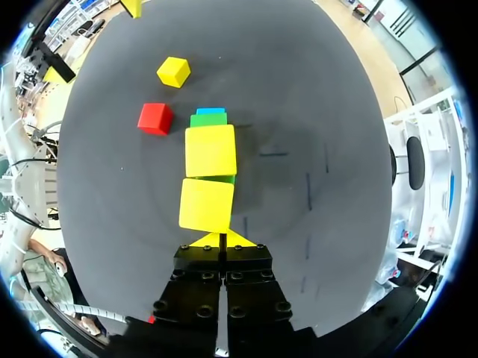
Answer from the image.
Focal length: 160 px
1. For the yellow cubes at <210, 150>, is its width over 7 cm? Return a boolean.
False
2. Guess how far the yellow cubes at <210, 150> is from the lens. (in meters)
0.091 m.
